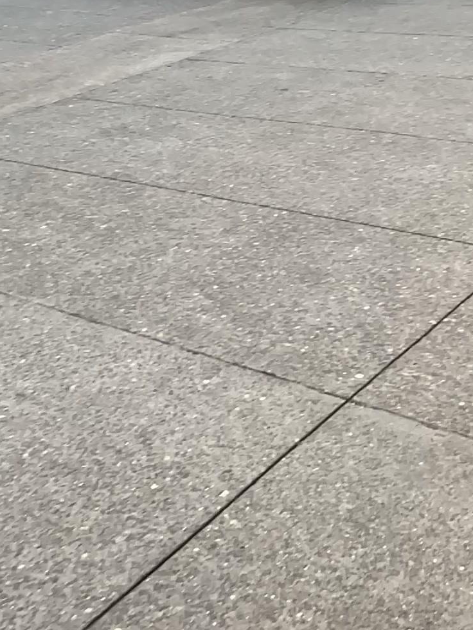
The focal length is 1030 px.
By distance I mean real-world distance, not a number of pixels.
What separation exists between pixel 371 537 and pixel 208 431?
0.57 meters

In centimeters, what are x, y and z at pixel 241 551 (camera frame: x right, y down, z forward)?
(1, 50, 225)

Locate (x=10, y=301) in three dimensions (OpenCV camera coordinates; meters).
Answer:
(-0.77, -0.04, 3.47)

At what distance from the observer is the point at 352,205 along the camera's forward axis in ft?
13.3

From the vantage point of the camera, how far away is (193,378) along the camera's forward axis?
2923 mm

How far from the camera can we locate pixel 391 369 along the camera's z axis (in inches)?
113

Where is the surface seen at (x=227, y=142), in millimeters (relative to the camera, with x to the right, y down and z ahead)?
(-43, -834, 4940)

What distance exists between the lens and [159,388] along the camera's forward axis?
289cm

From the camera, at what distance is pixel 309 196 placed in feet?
13.8

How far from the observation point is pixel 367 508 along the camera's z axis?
2356 millimetres

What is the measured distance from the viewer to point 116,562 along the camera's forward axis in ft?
7.38

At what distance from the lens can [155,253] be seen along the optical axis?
3762mm

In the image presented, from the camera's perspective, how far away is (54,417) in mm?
2790
